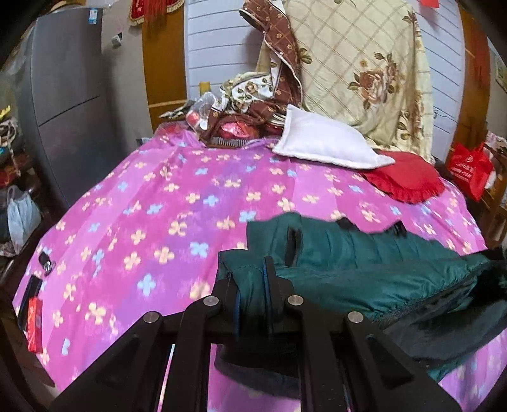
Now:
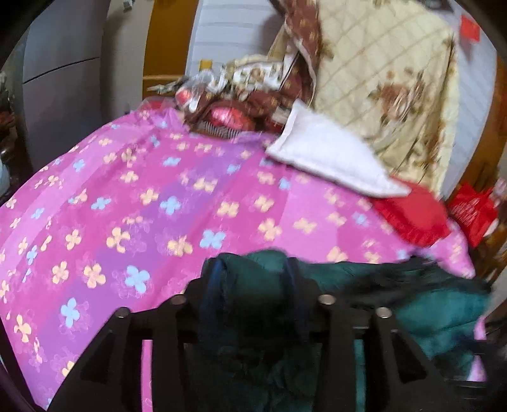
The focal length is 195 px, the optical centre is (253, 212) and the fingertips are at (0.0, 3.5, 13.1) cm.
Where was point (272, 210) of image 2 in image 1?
[285, 192]
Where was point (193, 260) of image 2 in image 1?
[237, 230]
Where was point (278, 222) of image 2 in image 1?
[290, 199]
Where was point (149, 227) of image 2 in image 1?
[199, 216]
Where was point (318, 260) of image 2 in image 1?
[324, 219]
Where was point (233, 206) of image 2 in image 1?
[256, 194]
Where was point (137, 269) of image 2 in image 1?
[198, 243]
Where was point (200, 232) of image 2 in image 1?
[237, 213]
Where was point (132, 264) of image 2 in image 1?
[193, 241]
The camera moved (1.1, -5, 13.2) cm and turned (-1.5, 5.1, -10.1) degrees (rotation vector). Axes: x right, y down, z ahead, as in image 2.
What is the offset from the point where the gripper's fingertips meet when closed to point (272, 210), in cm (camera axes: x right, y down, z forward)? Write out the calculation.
In image 1: (285, 192)
Lens distortion: small
Corrected for the turn = (285, 192) rotated by (1.5, -5.1, 10.1) degrees = (271, 191)
Parallax in y = 191 - 210 = -19 px
Pixels from centre = 191 - 212 = -21 px
Depth = (focal length * move down - pixels from centre * move ahead) / parallax = (195 * (-5) - (-21) * 13.2) / (-19) = (-975 - (-277.2)) / (-19) = -697.8 / (-19) = 36.7 cm
Right of the camera = (x - centre x) * depth / focal length = (272 - 253) * 36.7 / 195 = 3.6 cm
Down from the camera = (y - centre y) * depth / focal length = (210 - 212) * 36.7 / 195 = -0.4 cm
From the fingertips = (right, down, depth) - fingertips = (3.6, -0.4, 36.7) - (0.0, 3.5, 13.1) = (3.6, -3.9, 23.6) cm
Between the fingers? no
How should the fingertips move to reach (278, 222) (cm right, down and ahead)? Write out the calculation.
In image 1: (290, 199)
Lens distortion: small
Corrected for the turn = (290, 199) rotated by (1.5, -5.1, 10.1) degrees = (275, 199)
Parallax in y = 199 - 222 = -23 px
Pixels from centre = 199 - 212 = -13 px
Depth = (focal length * move down - pixels from centre * move ahead) / parallax = (195 * (-5) - (-13) * 13.2) / (-23) = (-975 - (-171.6)) / (-23) = -803.4 / (-23) = 34.9 cm
Right of the camera: about 4.3 cm
Down from the camera: about 1.8 cm
From the fingertips = (right, down, depth) - fingertips = (4.3, 1.8, 34.9) - (0.0, 3.5, 13.1) = (4.3, -1.7, 21.8) cm
Between the fingers? no
